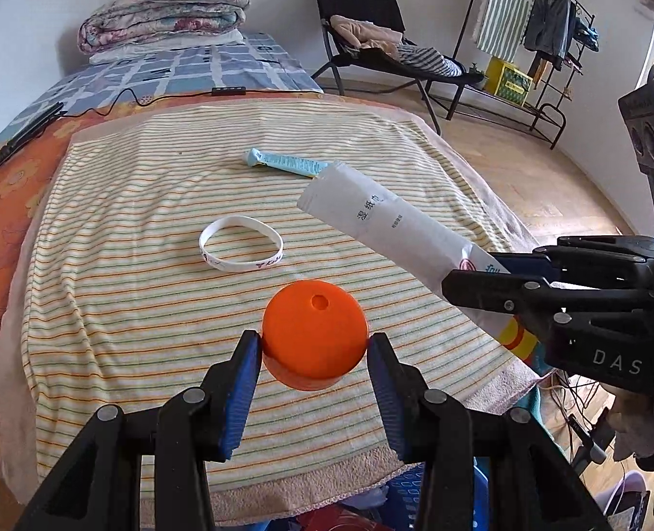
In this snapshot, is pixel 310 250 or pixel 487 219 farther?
pixel 487 219

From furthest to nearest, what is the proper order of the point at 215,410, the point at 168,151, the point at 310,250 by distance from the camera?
1. the point at 168,151
2. the point at 310,250
3. the point at 215,410

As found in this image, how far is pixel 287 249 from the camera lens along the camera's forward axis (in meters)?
0.261

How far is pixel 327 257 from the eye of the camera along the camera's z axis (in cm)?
26.4

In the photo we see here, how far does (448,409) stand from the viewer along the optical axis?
0.230 ft

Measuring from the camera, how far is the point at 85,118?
38.3 cm

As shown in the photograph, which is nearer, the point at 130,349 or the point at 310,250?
the point at 130,349

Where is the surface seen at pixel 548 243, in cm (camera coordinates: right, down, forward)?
(91.0, -8.6, 97.3)

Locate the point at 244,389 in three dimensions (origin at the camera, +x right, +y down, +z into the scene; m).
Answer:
(-0.026, 0.040, 0.088)

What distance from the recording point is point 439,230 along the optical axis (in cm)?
15.7

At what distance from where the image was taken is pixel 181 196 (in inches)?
10.69

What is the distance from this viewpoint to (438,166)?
0.430m

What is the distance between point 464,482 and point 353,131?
458 millimetres

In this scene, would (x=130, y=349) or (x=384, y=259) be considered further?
(x=384, y=259)

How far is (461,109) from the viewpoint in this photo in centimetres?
174.4

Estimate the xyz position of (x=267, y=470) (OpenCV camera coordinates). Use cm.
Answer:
(-3.5, 12.7, 14.9)

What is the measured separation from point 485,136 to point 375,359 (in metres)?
1.976

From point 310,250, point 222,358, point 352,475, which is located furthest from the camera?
point 310,250

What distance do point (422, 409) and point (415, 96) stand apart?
83.69 inches

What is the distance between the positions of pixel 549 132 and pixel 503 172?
5.856 feet

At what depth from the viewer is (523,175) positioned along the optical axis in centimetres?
134.8

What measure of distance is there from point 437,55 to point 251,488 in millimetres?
1249

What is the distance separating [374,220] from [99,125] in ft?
1.590
